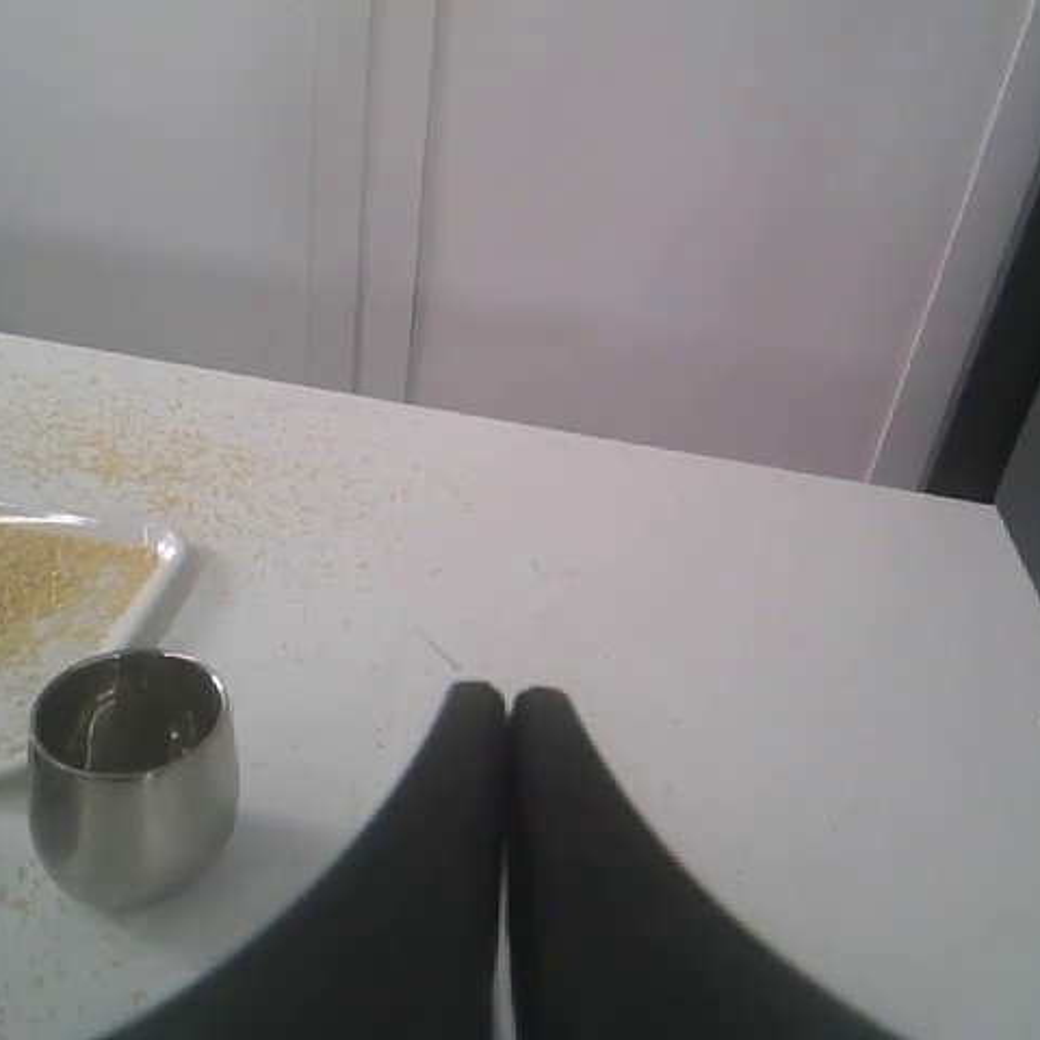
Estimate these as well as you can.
- the cup at (133, 742) range from camera: 43 centimetres
- the cup at (133, 742) physical width: 7 centimetres
